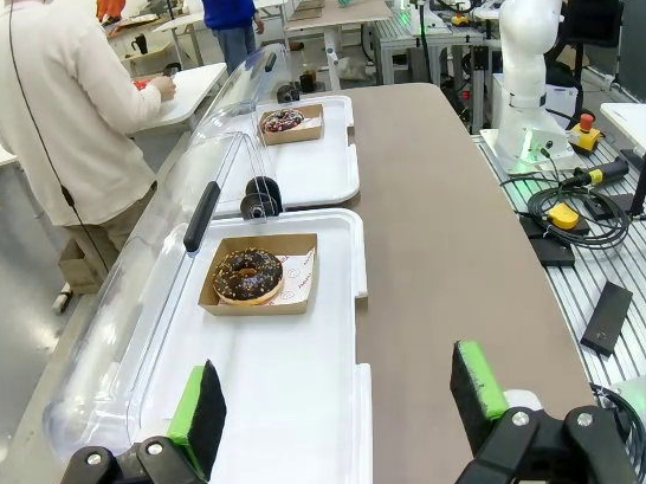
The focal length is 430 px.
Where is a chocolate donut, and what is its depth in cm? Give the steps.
Location: (247, 278)
Edge pixels: (214, 276), (282, 276)
Apparent size = 282 - 214 = 68 px
True size: about 8.9 cm
Distance from the camera = focal length * true size / apparent size = 430 * 8.9 / 68 = 56.3 cm
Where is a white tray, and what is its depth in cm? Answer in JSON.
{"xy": [295, 444], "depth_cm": 38.9}
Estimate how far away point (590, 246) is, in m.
0.676
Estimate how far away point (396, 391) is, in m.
0.423
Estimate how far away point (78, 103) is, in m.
0.828
